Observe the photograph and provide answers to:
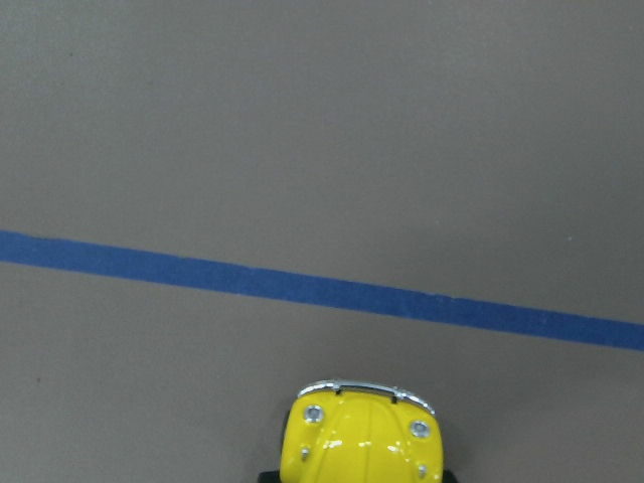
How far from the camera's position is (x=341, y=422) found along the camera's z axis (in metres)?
0.132

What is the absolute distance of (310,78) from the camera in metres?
0.170

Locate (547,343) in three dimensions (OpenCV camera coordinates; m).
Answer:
(0.085, 0.038, 0.175)

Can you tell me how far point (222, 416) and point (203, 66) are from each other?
12.2 centimetres

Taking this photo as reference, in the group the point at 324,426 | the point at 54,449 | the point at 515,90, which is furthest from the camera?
the point at 515,90

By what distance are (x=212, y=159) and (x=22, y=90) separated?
0.222 feet

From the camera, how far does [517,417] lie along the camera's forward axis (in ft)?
0.565

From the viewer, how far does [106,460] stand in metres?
0.154

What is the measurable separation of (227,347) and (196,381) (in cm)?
1.5

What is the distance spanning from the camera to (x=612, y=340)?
178 millimetres

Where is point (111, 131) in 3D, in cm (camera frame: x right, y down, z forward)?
(-7.3, -3.9, 16.1)

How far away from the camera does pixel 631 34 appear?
7.39 inches

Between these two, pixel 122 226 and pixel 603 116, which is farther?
pixel 603 116

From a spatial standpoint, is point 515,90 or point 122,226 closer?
point 122,226

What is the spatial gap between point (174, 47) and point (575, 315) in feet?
0.581

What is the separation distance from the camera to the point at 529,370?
0.174 meters

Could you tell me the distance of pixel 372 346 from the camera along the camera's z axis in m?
0.167

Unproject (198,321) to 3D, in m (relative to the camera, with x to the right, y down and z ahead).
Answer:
(-0.042, 0.027, 0.160)

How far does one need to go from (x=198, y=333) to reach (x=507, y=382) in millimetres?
113

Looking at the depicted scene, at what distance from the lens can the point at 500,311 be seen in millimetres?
173

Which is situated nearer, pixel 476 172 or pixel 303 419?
pixel 303 419

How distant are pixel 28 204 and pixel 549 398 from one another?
0.648 ft

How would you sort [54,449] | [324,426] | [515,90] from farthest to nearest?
[515,90]
[54,449]
[324,426]
